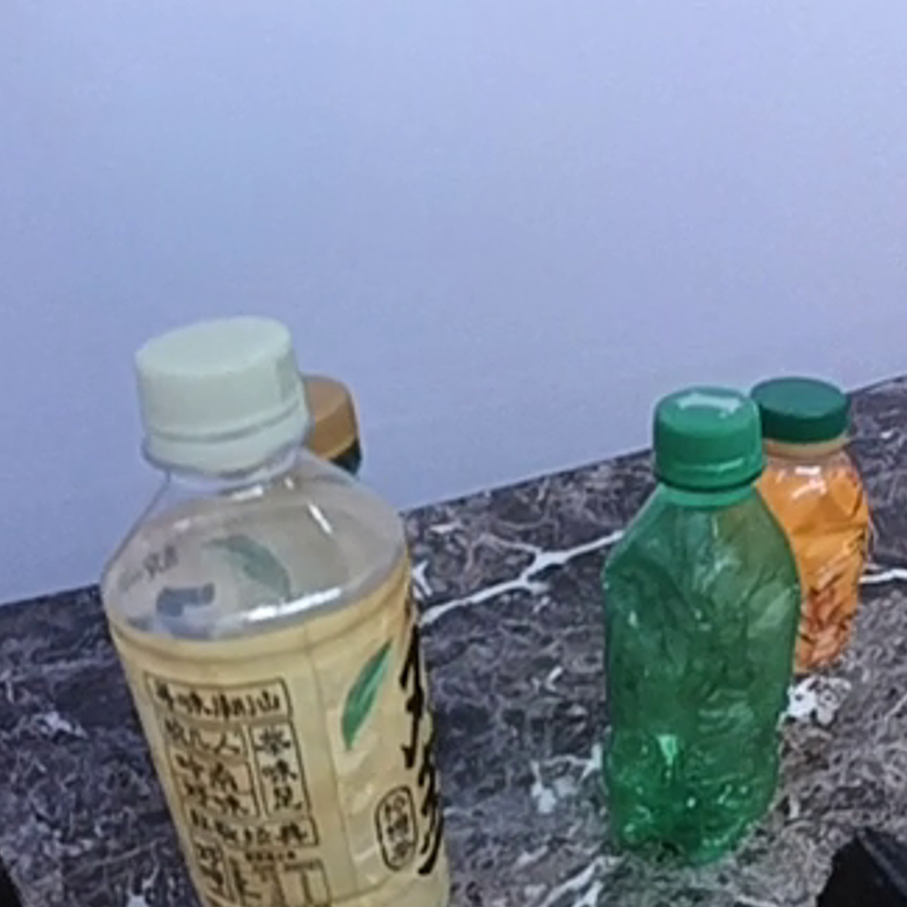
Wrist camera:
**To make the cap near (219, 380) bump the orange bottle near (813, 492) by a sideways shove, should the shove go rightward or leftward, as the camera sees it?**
rightward

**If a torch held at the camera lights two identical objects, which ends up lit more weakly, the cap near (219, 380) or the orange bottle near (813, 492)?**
the orange bottle

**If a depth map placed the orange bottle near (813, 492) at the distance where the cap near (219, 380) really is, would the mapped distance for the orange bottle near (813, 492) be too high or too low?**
too low

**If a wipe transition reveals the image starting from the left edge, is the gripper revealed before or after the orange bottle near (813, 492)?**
before

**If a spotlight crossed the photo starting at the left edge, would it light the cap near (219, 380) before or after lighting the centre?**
before

